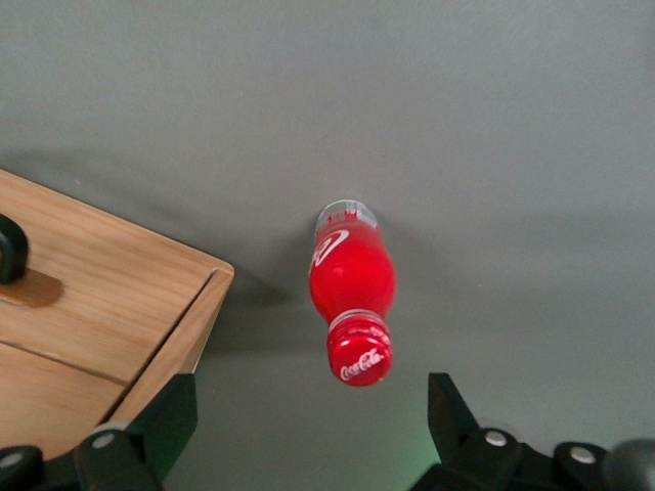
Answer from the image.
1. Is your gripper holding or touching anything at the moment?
No, nothing is held between my gripper's fingers.
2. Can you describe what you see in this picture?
I see a red Coca-Cola bottle on a plain grey surface, with part of a light wooden piece with a black handle or knob on the left and my black gripper fingers at the bottom.
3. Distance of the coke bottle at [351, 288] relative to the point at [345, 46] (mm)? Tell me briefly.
It's about 186 millimeters.
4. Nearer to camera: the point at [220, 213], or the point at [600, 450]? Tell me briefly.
The point at [600, 450] is nearer the lens.
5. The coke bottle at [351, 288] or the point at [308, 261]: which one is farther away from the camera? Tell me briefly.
I think the point at [308, 261].
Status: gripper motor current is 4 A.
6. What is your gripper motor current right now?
My gripper motor current is 4 A.
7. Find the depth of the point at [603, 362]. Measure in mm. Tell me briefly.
It's roughly 393 millimeters from the lens.
